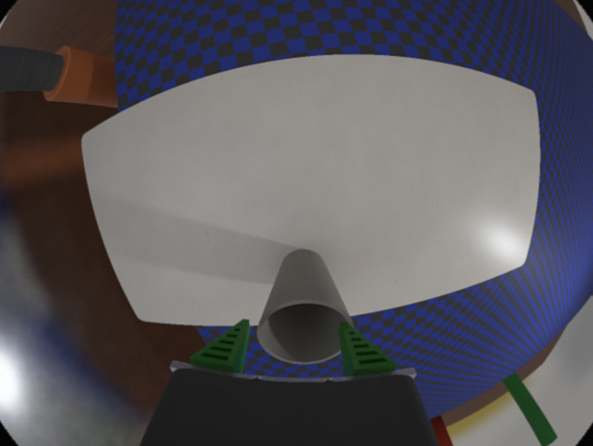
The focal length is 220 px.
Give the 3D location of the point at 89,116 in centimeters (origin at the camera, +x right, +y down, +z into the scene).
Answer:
(-58.0, -29.7, 37.4)

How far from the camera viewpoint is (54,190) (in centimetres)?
27.8

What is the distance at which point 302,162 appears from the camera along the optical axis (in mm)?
202

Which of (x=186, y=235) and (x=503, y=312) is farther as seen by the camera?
(x=503, y=312)

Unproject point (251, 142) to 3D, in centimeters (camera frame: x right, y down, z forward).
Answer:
(-4.2, -7.5, 19.6)

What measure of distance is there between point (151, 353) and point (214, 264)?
53.2cm

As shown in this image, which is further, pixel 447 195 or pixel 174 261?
pixel 174 261

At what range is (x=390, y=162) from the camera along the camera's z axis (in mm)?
200

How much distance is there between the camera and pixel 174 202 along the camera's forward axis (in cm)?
21.4

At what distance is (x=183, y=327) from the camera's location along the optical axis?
0.674 m

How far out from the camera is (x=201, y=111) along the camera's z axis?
185 mm

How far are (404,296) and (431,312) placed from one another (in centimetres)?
6.9

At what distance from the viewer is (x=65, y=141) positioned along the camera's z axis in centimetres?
30.3

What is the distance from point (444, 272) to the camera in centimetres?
24.0

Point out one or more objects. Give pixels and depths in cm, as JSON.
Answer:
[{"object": "cup", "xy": [303, 322], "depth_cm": 19.3}]

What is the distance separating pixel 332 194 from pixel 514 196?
274 millimetres

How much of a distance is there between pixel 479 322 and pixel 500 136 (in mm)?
314

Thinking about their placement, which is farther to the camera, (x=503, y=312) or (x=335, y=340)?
(x=503, y=312)
